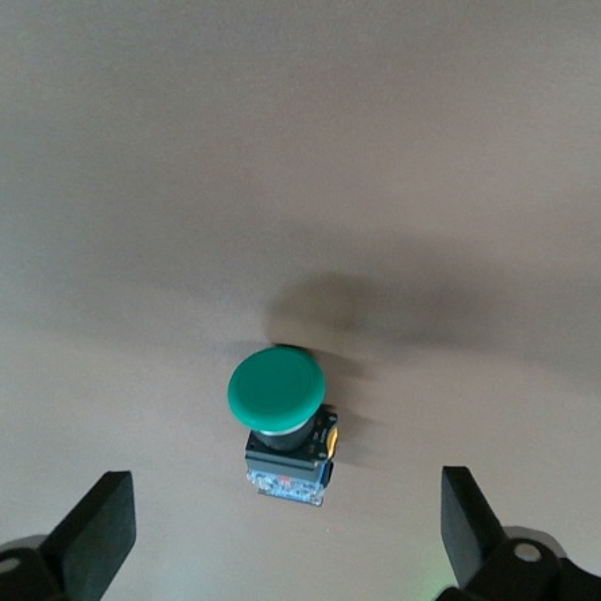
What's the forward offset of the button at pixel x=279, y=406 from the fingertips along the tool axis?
0.036 metres

